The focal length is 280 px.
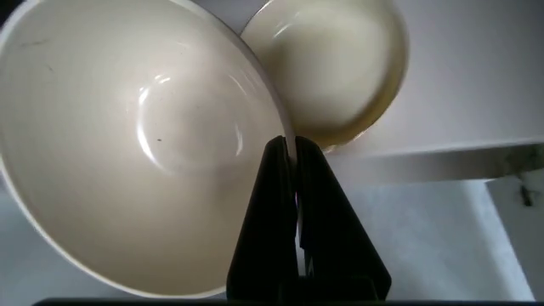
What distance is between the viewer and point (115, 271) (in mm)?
149

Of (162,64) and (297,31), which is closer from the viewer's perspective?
(162,64)

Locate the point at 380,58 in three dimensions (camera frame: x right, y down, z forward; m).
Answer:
(0.082, -0.071, 0.204)

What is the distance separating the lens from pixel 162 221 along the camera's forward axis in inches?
6.66

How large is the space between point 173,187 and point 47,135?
0.235ft

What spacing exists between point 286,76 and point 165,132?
11.0 centimetres

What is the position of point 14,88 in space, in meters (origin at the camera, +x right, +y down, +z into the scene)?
(-0.118, -0.030, 0.127)

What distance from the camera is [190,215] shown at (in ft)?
0.555

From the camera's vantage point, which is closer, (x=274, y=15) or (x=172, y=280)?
(x=172, y=280)

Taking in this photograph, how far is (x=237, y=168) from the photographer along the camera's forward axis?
0.163 m

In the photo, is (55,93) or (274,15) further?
(274,15)

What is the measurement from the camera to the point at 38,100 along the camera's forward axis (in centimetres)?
13.8

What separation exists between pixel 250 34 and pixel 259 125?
0.427ft

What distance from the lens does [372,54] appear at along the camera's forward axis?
0.207 metres

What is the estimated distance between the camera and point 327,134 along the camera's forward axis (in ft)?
0.706

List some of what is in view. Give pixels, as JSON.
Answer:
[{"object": "smaller cream dish", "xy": [341, 69]}]

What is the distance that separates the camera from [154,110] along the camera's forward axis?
0.173 metres
